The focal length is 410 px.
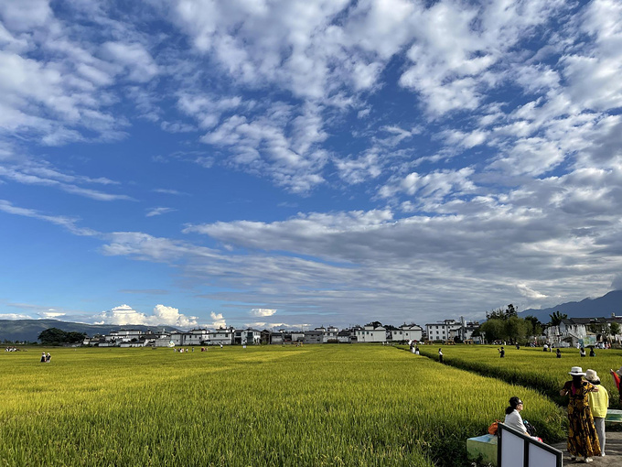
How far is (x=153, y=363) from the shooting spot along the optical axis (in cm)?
4156

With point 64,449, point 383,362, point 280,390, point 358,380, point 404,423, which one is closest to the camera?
point 64,449

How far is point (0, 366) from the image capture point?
128ft

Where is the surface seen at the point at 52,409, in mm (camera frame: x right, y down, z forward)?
(-8764, 5972, 13773)

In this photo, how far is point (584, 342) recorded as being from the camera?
66.8 metres

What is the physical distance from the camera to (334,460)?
24.9ft

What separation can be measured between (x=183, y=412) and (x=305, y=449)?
18.8 ft

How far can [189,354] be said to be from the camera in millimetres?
66812

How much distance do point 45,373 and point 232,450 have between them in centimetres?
2933

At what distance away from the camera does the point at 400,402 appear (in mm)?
13703

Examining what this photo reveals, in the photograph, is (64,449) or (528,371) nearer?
(64,449)

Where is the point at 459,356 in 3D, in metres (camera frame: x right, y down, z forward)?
(16.30, 13.49, 44.53)

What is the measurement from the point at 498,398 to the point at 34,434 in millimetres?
14037

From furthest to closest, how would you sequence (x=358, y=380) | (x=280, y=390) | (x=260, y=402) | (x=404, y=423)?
(x=358, y=380)
(x=280, y=390)
(x=260, y=402)
(x=404, y=423)

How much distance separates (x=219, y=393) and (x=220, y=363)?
24440 millimetres

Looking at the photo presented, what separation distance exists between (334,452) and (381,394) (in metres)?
8.28

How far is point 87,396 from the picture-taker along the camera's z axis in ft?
54.5

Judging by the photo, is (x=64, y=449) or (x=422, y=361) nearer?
(x=64, y=449)

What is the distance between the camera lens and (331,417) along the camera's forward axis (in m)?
11.2

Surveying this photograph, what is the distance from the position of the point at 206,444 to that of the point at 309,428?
2554 mm

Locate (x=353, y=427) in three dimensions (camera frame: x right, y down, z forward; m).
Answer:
(1.07, 4.86, 10.20)

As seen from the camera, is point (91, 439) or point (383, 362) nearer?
point (91, 439)

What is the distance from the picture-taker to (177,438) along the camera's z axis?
31.1 ft
